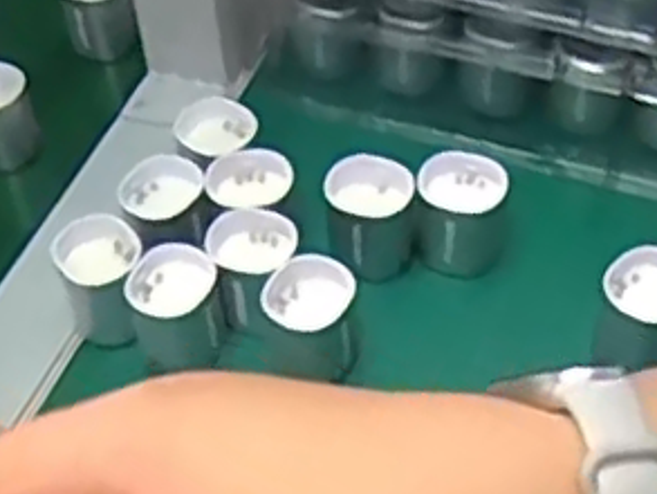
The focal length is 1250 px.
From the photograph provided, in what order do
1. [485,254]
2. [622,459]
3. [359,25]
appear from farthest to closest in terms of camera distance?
[359,25] > [485,254] > [622,459]

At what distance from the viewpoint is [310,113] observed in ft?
1.699

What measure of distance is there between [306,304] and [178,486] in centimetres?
16.4

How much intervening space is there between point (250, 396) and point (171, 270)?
150mm

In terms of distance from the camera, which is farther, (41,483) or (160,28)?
(160,28)

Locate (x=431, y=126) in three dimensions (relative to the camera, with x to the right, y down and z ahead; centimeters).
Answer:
(4.1, -4.8, 50.1)

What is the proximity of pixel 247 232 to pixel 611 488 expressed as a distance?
0.670 ft

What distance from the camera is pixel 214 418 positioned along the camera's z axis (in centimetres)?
27.3

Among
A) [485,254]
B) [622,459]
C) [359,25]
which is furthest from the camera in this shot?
[359,25]

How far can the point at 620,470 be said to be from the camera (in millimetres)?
258

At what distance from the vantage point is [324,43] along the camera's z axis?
0.505 metres

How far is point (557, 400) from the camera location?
0.888ft

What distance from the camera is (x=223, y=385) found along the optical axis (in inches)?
11.00

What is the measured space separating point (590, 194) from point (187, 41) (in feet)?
0.562

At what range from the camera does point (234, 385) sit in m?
0.279

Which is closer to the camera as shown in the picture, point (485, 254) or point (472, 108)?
point (485, 254)

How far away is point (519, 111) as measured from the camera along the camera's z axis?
0.494 meters

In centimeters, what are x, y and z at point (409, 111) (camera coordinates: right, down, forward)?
(3.3, -5.5, 50.5)

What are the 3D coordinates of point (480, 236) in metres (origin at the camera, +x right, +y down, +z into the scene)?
(0.053, -0.004, 0.436)

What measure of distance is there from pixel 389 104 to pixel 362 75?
0.054 ft

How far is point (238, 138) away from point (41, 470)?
0.737 feet

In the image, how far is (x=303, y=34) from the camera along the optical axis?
0.506 meters
